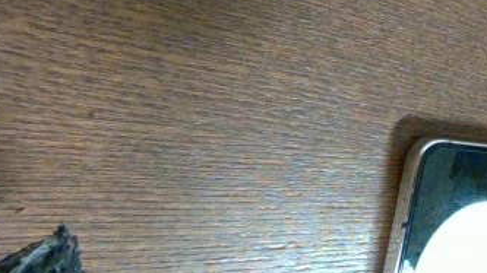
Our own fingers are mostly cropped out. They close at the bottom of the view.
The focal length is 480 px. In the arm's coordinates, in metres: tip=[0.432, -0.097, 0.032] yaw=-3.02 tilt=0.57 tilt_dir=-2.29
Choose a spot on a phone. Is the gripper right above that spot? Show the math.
Phone: at (478, 189)
Where the gripper would land: (238, 207)
Offset right in the picture ≈ 0.083 m
Offset up in the picture ≈ -0.002 m
Picture right, in the arm's axes = (cos(yaw), sin(yaw)) = (cos(-3.02), sin(-3.02)) = (-0.993, -0.121)
Picture up, in the arm's axes = (-sin(yaw), cos(yaw)) = (0.121, -0.993)
Move = offset right × picture right + offset up × picture up = 0.083 × (-0.993, -0.121) + (-0.002) × (0.121, -0.993) = (-0.083, -0.008) m
Target = tip + move = (0.432, -0.097) + (-0.083, -0.008) = (0.349, -0.105) m
Length of the move = √((-0.083)² + (-0.008)²) = 0.083 m
Lined up (within 0.02 m)? 0.083 ≥ 0.02, so no
